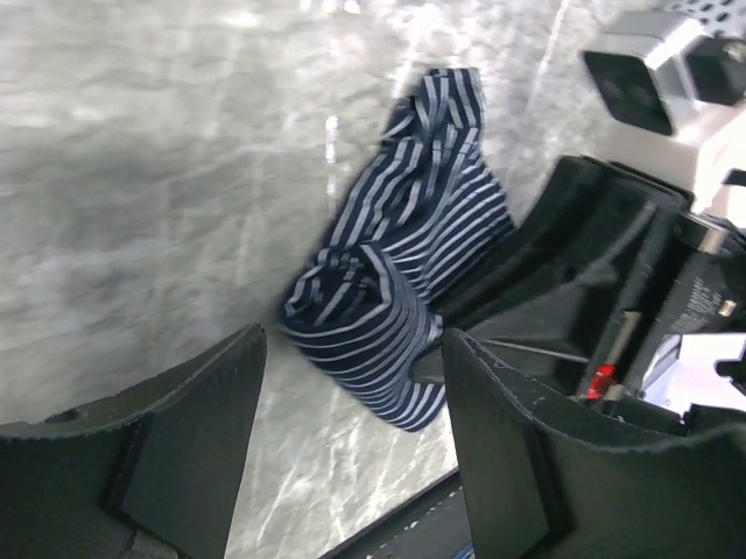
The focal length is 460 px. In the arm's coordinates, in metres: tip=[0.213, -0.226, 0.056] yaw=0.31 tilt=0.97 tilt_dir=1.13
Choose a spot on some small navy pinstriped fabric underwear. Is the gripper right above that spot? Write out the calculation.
Small navy pinstriped fabric underwear: at (423, 212)
Spot straight below the gripper: (284, 310)
Gap right in the picture ≈ 0.063 m
Gap up in the picture ≈ 0.036 m
Picture right, in the arm's axes = (cos(yaw), sin(yaw)) = (cos(0.31), sin(0.31)) = (0.952, 0.305)
Picture up, in the arm's axes = (-sin(yaw), cos(yaw)) = (-0.305, 0.952)
Move = gap right × picture right + gap up × picture up = 0.063 × (0.952, 0.305) + 0.036 × (-0.305, 0.952) = (0.049, 0.053) m
Target = tip + move = (0.213, -0.226) + (0.049, 0.053) = (0.262, -0.173) m
Length of the move = √(0.049² + 0.053²) = 0.072 m
Lined up (within 0.02 m)? 0.072 ≥ 0.02, so no
